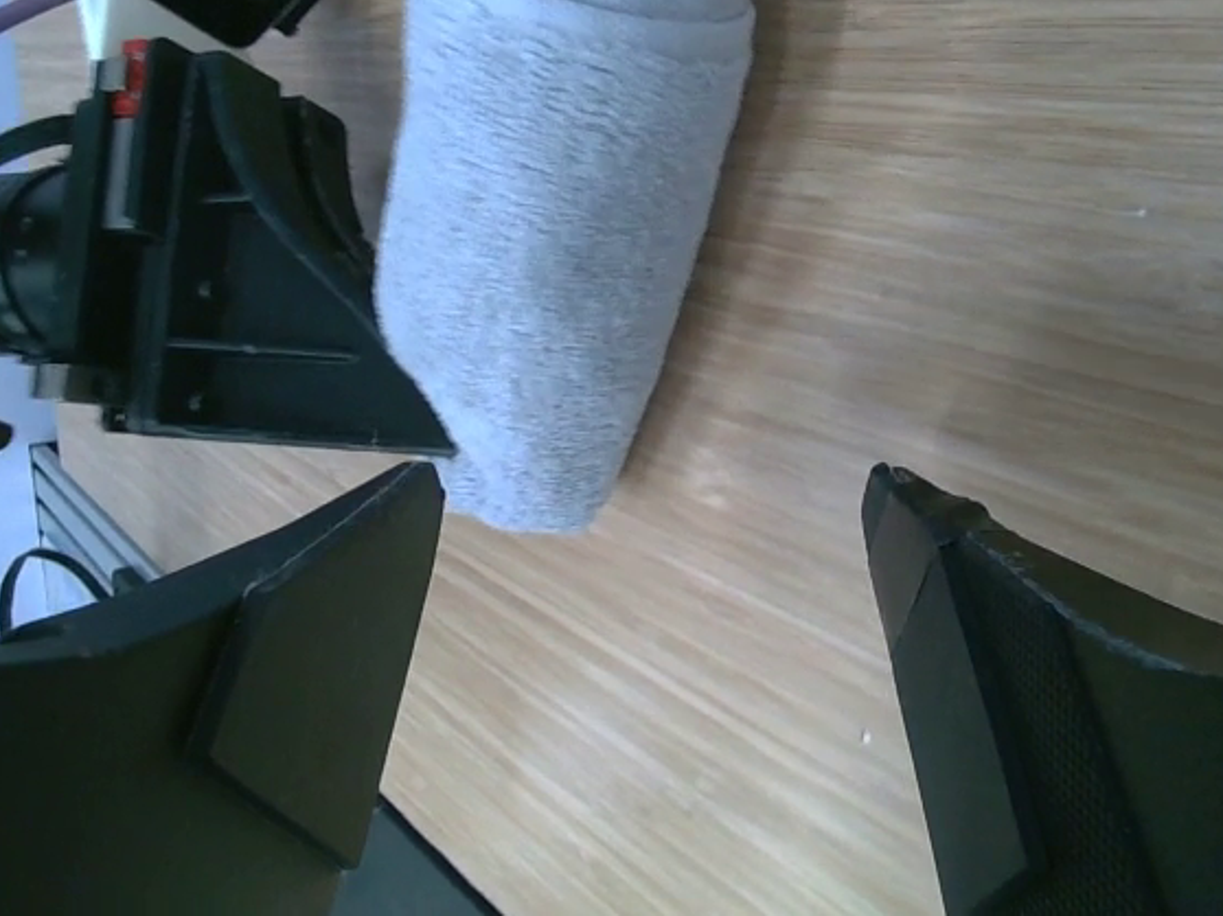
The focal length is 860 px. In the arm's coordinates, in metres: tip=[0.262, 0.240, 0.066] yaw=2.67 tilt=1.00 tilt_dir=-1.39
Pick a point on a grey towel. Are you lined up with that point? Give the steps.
Grey towel: pixel (579, 12)
Where the gripper would land if it went straight down: (810, 449)
Offset right in the image ≈ -0.012 m
Offset up in the image ≈ 0.080 m
Image right, in the arm's axes = (cos(yaw), sin(yaw)) = (cos(2.67), sin(2.67)) = (-0.891, 0.454)
Image up, in the arm's axes = (-sin(yaw), cos(yaw)) = (-0.454, -0.891)
Move = offset right · image right + offset up · image up = -0.012 · (-0.891, 0.454) + 0.080 · (-0.454, -0.891) = (-0.026, -0.077) m
Target = tip + move = (0.262, 0.240) + (-0.026, -0.077) = (0.236, 0.163) m
Length of the move = √((-0.026)² + (-0.077)²) = 0.081 m
Lined up (within 0.02 m)? 0.081 ≥ 0.02, so no
